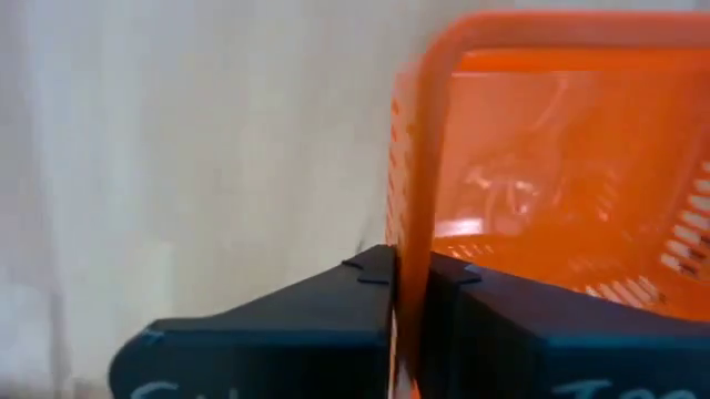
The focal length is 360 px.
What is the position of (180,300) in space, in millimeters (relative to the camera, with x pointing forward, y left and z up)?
(288, 143, -81)

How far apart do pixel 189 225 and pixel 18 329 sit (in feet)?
0.66

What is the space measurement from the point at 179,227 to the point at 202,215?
0.071 ft

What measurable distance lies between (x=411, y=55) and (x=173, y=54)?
5.56 inches

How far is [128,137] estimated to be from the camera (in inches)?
9.25

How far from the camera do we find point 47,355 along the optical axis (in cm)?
31.9

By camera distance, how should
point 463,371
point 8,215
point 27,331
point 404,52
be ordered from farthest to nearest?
1. point 27,331
2. point 8,215
3. point 404,52
4. point 463,371

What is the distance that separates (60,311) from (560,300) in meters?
0.38

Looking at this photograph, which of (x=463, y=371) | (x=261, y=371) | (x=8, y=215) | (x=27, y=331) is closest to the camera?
(x=261, y=371)

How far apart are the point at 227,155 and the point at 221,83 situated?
4.6 cm

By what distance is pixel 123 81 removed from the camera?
221mm

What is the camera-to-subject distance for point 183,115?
0.746ft

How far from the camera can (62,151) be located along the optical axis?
0.789 feet

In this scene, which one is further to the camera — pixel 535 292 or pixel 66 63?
pixel 66 63

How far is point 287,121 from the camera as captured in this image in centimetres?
22.7

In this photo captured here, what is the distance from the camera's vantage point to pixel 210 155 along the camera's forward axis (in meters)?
0.24

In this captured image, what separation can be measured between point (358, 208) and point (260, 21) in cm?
13.0

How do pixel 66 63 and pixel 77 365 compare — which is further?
pixel 77 365

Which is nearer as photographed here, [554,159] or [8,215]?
[554,159]

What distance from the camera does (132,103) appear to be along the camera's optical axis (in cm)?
22.6

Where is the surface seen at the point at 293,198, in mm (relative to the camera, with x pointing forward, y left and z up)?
(248, 44, 1)

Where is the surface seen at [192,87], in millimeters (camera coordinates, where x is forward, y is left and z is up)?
(220, 102, 70)

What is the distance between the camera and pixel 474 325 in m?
0.06
